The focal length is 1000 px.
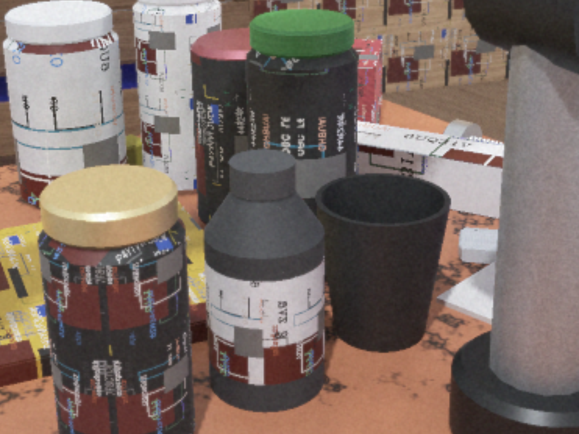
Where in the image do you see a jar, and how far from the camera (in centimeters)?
(63, 91), 63.7 centimeters

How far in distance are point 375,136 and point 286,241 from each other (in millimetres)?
279

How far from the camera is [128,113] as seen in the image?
2043mm

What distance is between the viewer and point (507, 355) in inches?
16.64

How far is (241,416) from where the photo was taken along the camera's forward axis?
46.7 cm

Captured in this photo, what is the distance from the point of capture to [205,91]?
0.61 metres

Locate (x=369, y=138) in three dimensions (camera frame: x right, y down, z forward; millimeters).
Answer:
(56, -55, 700)

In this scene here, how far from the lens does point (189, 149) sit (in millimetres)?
685

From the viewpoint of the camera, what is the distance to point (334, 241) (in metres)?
0.49

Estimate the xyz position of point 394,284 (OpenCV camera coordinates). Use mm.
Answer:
(51, 33, 494)

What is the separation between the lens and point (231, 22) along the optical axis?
222.9 cm

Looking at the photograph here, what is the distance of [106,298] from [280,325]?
94 millimetres

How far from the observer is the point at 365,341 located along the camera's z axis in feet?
1.69

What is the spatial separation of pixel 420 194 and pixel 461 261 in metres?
0.10
